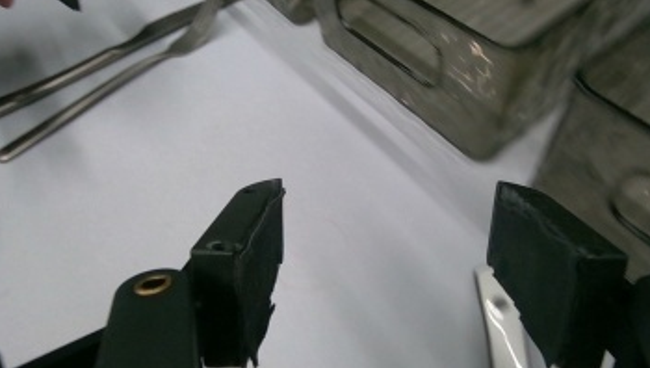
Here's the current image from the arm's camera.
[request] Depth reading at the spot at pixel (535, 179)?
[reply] 18.4 cm
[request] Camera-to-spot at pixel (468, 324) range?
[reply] 16.9 cm
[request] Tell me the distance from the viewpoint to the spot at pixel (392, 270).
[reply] 18.9 cm
